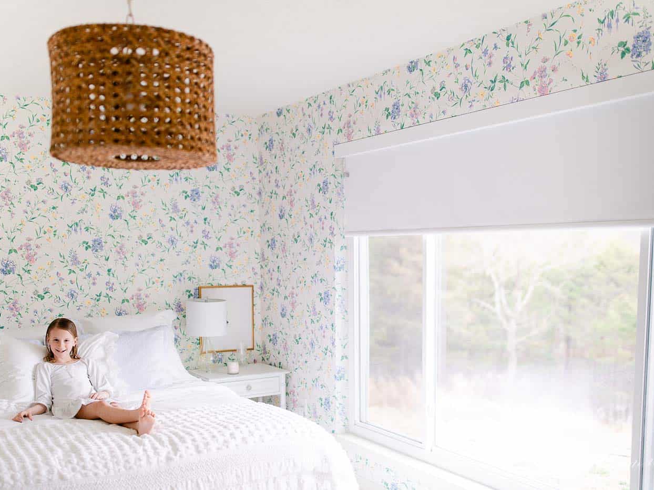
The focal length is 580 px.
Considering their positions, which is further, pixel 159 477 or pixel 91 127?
pixel 159 477

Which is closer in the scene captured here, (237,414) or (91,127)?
(91,127)

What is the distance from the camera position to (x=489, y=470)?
2.88 metres

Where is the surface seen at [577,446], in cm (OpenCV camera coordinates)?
(114, 91, 263)

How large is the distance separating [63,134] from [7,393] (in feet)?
6.38

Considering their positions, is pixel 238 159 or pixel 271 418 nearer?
pixel 271 418

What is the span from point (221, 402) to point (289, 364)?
3.99 ft

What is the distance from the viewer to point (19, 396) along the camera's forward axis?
117 inches

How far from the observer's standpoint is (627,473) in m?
2.39

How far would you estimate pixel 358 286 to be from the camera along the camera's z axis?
3.68 meters

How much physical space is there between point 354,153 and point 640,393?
78.4 inches

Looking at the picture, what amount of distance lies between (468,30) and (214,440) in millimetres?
2119

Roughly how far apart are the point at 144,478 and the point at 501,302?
6.87 feet

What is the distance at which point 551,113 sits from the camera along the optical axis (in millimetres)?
2452

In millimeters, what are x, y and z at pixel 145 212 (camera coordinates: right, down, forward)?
(-1282, -226, 4113)

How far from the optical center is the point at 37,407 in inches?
112

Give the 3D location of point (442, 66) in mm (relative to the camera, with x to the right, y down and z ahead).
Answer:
(591, -911, 2964)

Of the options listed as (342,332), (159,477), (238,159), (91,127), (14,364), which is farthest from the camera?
(238,159)

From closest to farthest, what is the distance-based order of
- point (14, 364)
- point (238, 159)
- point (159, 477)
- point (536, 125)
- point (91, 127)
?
point (91, 127), point (159, 477), point (536, 125), point (14, 364), point (238, 159)

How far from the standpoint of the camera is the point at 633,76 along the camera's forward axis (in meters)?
2.17

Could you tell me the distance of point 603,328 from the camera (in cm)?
259

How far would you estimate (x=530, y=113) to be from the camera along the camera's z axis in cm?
252

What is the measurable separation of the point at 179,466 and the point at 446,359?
167 cm
